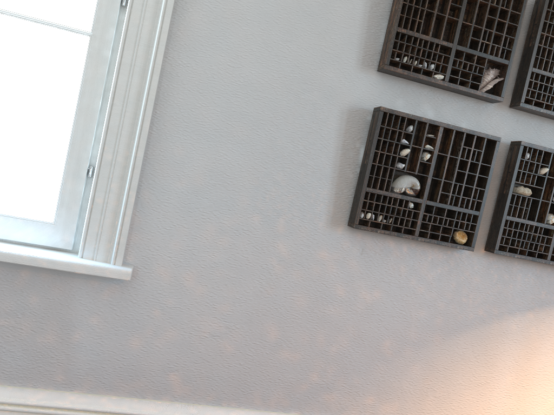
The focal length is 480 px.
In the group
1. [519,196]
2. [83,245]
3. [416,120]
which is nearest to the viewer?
[83,245]

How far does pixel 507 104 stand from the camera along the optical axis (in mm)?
1771

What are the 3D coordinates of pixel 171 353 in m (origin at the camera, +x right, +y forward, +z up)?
(-0.34, 1.55, -0.48)

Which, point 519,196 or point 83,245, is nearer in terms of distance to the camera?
point 83,245

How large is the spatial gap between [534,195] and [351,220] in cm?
72

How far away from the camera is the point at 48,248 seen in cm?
151

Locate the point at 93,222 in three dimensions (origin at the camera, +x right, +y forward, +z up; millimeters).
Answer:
(-561, 1464, -55)

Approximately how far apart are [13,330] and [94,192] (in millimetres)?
480

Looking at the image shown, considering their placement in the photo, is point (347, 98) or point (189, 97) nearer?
point (189, 97)

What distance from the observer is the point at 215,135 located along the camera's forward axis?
154 cm

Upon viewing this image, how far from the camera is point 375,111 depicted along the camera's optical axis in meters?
1.62

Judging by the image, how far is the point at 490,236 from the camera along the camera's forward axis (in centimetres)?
176

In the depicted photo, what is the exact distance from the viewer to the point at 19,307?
1447 mm

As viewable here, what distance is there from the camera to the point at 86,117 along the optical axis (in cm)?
149

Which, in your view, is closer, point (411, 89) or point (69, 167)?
point (69, 167)

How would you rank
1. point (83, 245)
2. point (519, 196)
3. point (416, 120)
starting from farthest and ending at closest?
1. point (519, 196)
2. point (416, 120)
3. point (83, 245)

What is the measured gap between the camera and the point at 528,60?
5.64ft

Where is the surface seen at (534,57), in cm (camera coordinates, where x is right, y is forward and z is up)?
(92, 171, 52)

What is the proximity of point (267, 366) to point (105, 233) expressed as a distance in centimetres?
69

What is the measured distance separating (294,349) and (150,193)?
0.72 m

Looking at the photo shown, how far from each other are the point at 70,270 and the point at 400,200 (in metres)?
1.08

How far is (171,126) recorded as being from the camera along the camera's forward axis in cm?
151

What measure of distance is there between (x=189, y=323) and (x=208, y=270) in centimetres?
18
